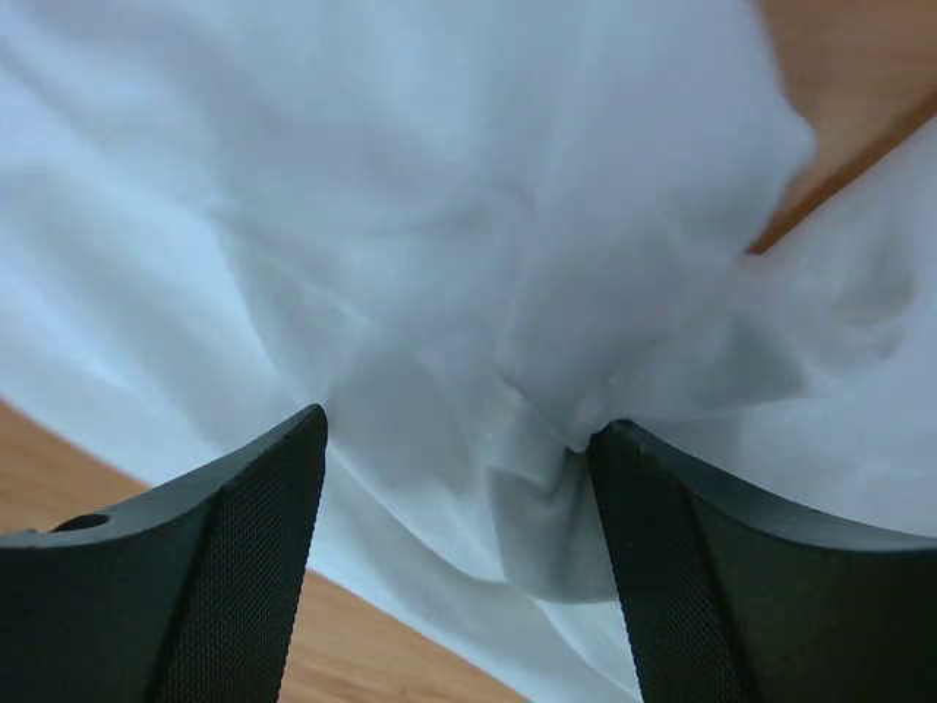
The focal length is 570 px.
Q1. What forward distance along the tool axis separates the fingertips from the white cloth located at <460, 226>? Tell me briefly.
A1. Approximately 28 mm.

